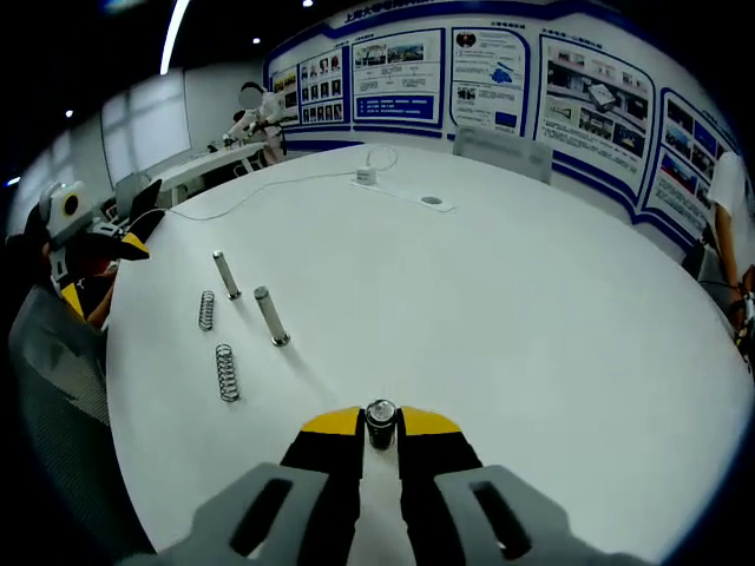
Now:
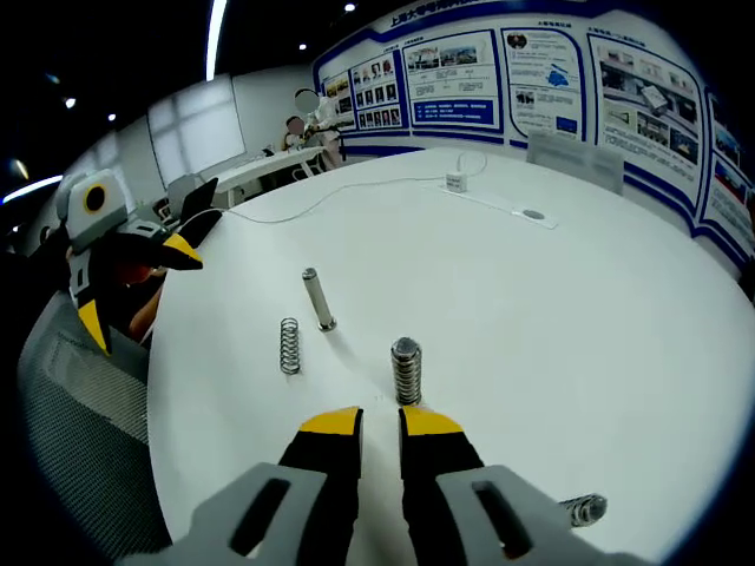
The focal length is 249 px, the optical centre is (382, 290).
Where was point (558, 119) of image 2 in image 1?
[498, 114]
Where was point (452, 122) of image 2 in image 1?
[392, 116]
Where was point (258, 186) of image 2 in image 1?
[201, 183]
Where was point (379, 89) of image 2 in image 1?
[324, 84]
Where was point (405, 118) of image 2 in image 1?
[347, 113]
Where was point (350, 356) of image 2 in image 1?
[246, 316]
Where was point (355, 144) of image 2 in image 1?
[297, 139]
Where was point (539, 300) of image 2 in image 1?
[406, 270]
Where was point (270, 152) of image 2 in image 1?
[214, 149]
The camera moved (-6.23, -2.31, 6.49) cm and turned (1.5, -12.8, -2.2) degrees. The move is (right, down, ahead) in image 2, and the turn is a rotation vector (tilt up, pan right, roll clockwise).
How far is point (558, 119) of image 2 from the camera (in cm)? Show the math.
In image 1: (498, 114)
Lens distortion: too large to triangulate
Depth by eye ≈ 122.0 cm
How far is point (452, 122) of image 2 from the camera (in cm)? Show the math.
In image 1: (392, 116)
Lens distortion: too large to triangulate
Depth by eye ≈ 205.5 cm
